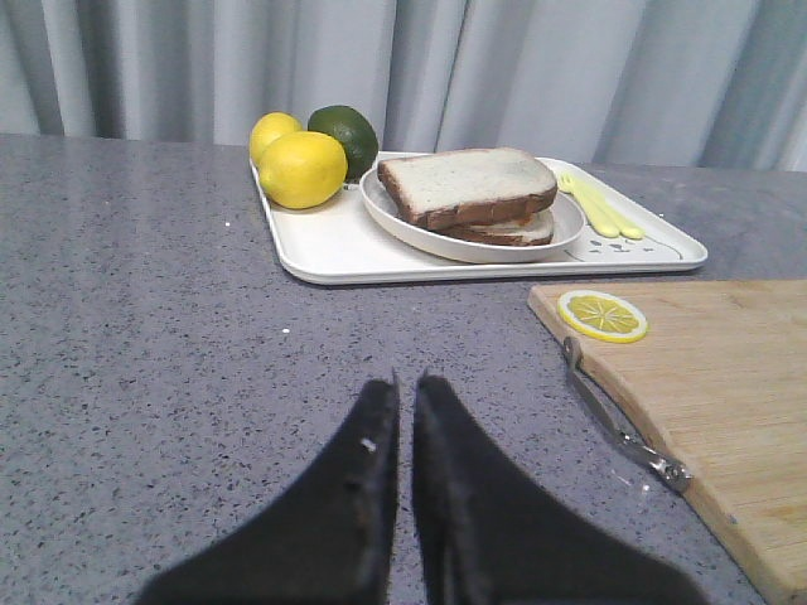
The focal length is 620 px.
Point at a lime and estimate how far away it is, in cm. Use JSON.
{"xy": [346, 136], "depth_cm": 58.3}
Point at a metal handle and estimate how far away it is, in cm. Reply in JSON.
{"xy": [618, 430], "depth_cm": 32.6}
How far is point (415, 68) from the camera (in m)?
0.700
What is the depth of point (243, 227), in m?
0.495
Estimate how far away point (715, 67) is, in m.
0.809
